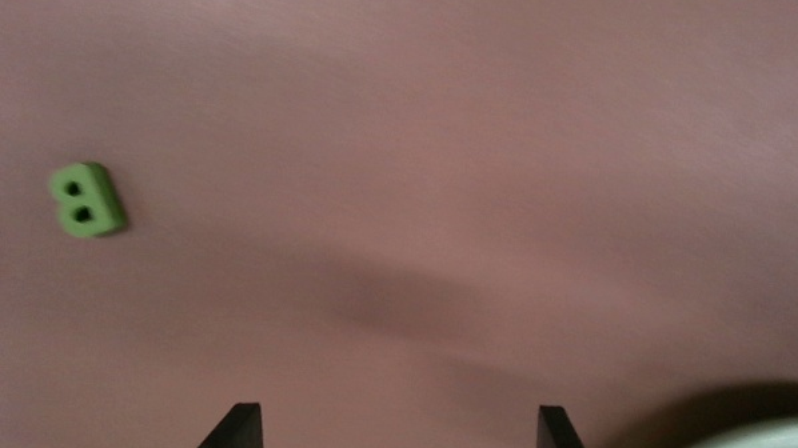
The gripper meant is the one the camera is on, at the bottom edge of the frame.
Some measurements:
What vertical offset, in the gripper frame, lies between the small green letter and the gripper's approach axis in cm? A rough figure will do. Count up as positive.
7

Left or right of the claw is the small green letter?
left

